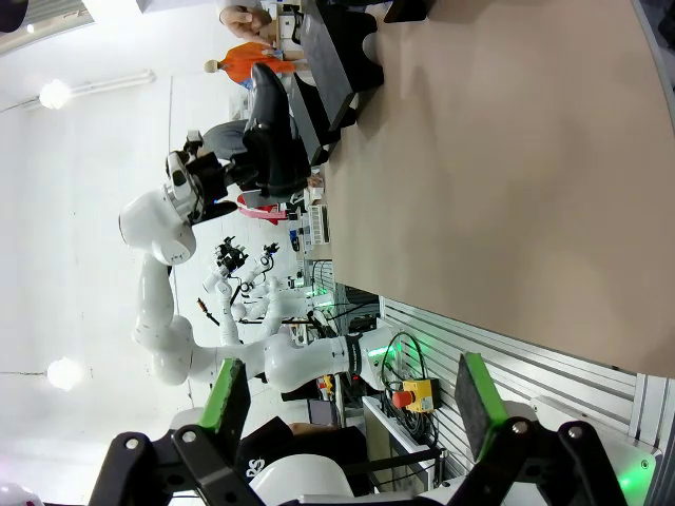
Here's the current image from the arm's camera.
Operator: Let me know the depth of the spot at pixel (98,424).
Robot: Around 4205 millimeters.
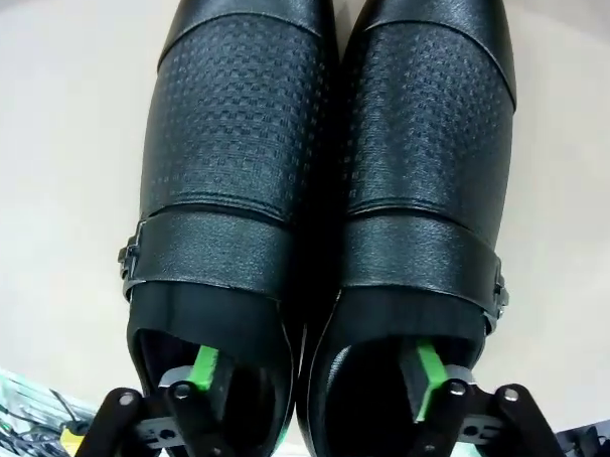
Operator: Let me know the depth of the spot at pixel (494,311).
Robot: Around 105 millimeters.
